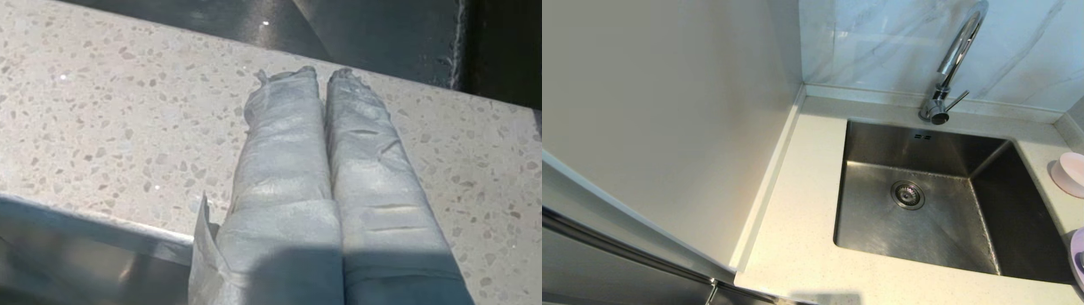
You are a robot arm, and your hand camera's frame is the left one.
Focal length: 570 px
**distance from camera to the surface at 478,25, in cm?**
45 centimetres

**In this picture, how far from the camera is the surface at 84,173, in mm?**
225 millimetres

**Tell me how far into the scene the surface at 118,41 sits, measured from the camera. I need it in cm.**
25 centimetres

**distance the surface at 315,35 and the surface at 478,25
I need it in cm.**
13 centimetres

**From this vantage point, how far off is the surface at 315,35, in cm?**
48 centimetres

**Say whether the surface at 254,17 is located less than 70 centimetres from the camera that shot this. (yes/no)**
yes

